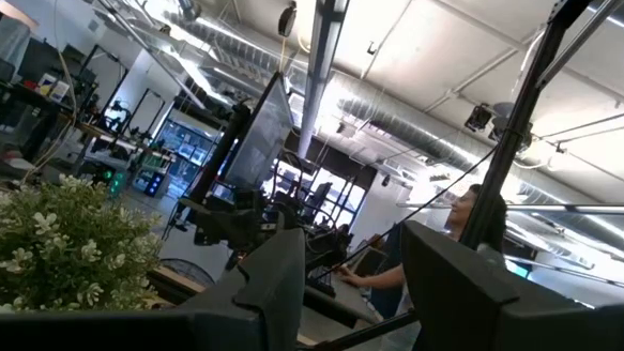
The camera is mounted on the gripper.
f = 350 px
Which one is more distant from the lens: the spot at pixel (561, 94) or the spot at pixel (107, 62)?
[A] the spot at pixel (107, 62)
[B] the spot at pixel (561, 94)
[A] the spot at pixel (107, 62)
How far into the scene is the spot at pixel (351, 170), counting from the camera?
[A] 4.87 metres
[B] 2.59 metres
[A] 4.87 metres
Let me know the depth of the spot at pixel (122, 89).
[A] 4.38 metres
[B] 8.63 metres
[A] 4.38 metres
